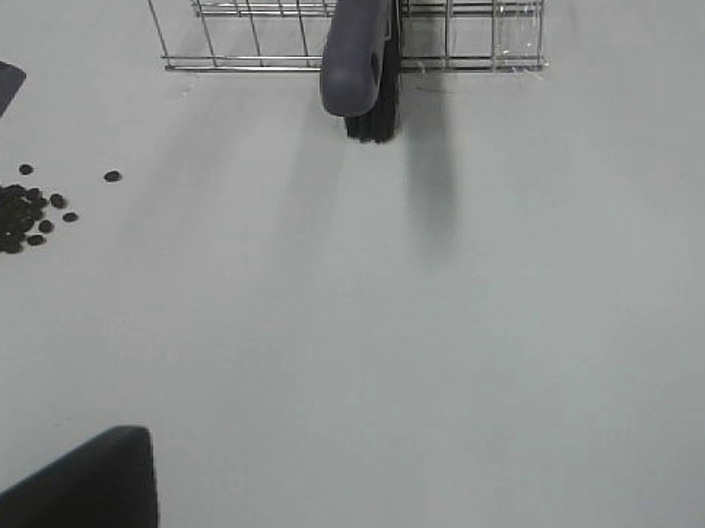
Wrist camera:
the brush handle forward separation from the fingertips along the approach axis (cm): 26.4
the brush handle vertical displacement from end effector boresight, wrist camera (cm; use signs: + is down): -4.4
the brush handle L/R of the fingertips: left
